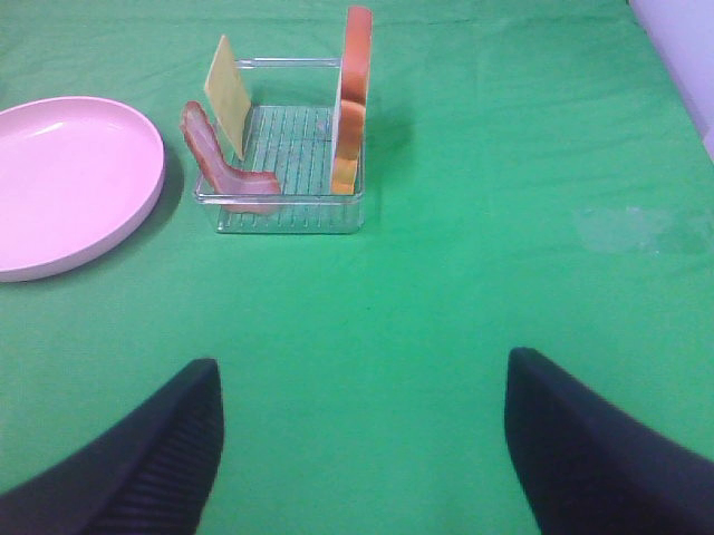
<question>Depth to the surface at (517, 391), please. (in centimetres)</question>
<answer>11.2 centimetres</answer>
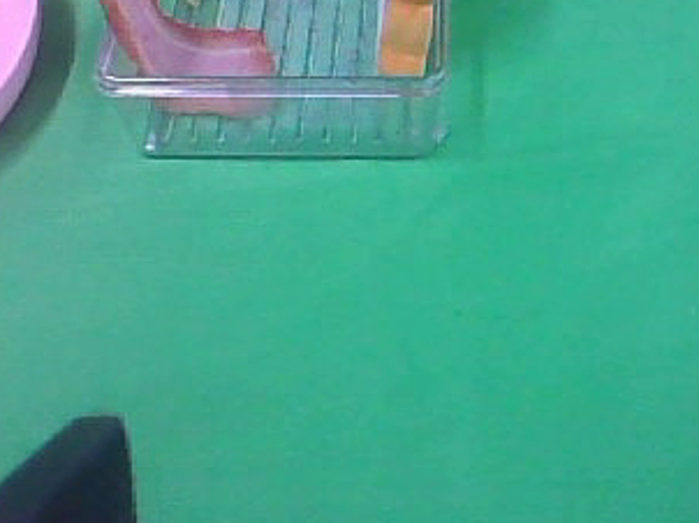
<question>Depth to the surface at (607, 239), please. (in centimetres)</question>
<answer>43.0 centimetres</answer>
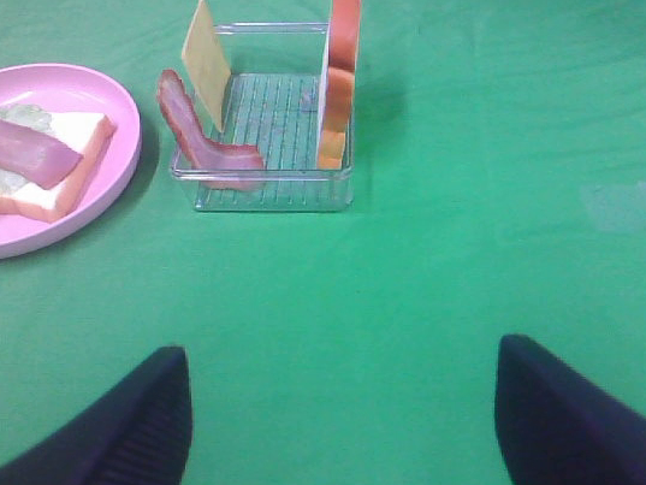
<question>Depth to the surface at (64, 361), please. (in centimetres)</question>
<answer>39.5 centimetres</answer>
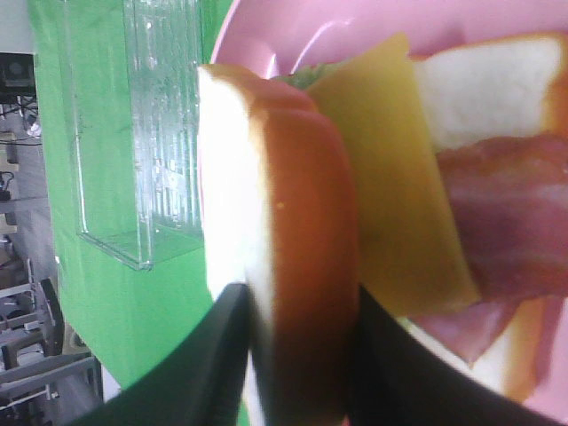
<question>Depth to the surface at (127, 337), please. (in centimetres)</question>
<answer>46.2 centimetres</answer>
